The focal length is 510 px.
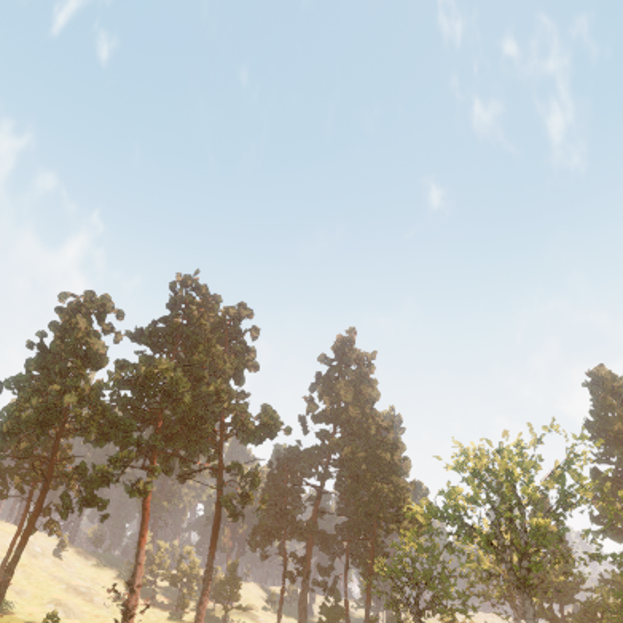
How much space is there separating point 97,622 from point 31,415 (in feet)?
108

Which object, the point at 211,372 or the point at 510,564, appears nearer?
the point at 510,564

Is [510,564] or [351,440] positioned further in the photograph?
[351,440]

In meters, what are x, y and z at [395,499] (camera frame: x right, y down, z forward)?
(9.56, 22.26, 58.28)

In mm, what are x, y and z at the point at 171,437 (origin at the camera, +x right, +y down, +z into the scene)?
(-12303, 11151, 42120)

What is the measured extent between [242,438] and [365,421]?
20.6m

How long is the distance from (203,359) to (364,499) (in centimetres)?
3112

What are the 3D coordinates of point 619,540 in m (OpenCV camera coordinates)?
(38.59, 29.72, 66.06)

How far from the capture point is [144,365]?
4040 centimetres

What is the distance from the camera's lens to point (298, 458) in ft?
212

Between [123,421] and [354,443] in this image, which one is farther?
[354,443]

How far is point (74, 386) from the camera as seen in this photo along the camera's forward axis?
38261 mm

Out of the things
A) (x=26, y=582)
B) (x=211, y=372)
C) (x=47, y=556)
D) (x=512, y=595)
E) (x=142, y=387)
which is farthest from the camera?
(x=47, y=556)

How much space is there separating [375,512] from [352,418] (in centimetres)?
1236

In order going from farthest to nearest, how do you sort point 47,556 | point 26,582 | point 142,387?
1. point 47,556
2. point 26,582
3. point 142,387

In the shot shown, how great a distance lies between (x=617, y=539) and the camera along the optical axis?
66.1 metres

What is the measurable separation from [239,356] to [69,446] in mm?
20360

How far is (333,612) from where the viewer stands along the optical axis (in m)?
59.6

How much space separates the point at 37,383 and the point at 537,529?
41730 mm

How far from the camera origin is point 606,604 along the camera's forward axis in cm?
5716

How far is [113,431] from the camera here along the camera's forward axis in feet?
129

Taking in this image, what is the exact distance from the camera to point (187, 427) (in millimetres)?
47166

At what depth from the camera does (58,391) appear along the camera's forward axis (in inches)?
1455
